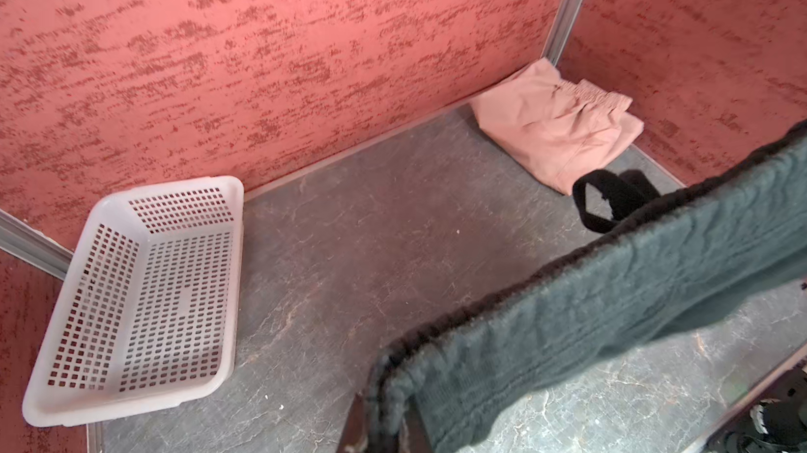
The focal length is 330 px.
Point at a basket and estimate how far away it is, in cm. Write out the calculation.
Position in the image: (137, 348)
Edges: (126, 415), (141, 187)
Apparent span = sqrt((141 - 126)^2 + (415 - 187)^2) = 228 px
Real span ≈ 35.8 cm
Depth = focal length * real span / apparent span = 330 * 35.8 / 228 = 51.8 cm
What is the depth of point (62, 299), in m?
0.495
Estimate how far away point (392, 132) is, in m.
0.799
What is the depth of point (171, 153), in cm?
59.3
